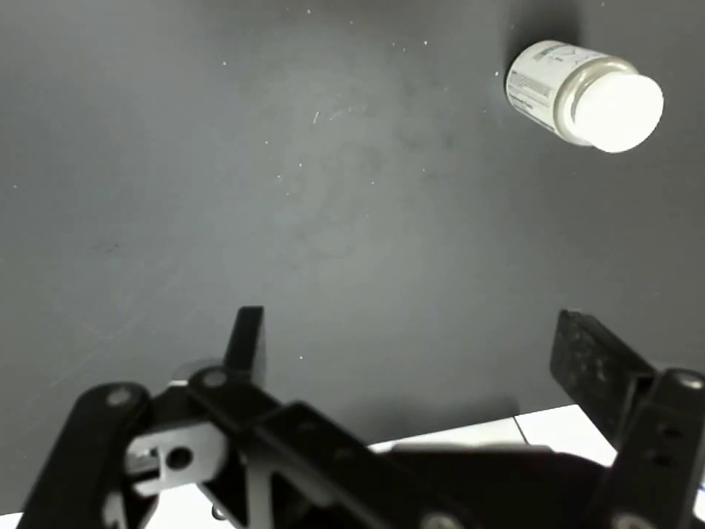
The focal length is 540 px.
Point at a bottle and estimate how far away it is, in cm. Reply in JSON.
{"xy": [548, 84], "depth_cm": 31.8}
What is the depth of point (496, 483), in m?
0.088
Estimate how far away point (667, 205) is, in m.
0.441
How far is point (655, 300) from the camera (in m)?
0.488
